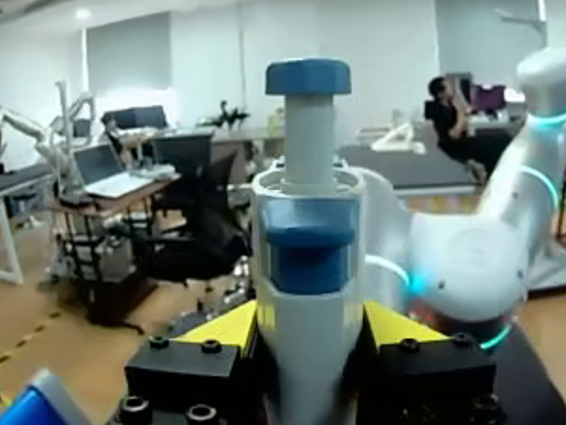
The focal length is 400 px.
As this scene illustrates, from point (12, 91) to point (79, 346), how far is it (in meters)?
4.093

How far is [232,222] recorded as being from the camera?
2087 millimetres

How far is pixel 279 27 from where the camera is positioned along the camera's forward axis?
4899 mm

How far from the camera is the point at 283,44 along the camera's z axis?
4.964m

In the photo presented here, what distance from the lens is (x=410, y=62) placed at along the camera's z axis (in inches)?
188.58

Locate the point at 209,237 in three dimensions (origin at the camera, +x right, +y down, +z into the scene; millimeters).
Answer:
(-332, 120, 1803)

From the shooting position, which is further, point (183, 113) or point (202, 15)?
point (183, 113)

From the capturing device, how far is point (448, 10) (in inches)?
178.21

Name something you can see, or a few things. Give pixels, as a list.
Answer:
- pipette (309, 326)

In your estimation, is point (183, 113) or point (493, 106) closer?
point (493, 106)

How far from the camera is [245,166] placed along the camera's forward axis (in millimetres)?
4157

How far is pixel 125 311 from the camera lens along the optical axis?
90.54 inches

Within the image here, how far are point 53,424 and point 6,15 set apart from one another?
17.557 feet

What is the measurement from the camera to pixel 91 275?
7.751 feet

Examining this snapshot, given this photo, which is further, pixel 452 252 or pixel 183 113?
pixel 183 113

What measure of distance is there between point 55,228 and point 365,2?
449.7 cm

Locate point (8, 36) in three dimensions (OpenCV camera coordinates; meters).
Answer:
(-3.750, -2.166, 4.044)

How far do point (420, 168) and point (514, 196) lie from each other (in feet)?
5.630
